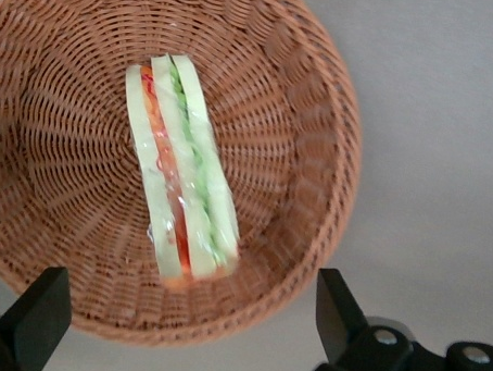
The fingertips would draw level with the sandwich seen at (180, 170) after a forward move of 9.3 cm.
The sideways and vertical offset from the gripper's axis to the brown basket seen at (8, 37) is 14.0 cm left and 10.0 cm up.
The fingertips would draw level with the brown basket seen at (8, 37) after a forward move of 14.8 cm.
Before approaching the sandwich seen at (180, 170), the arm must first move 1.5 cm left and 1.9 cm up.
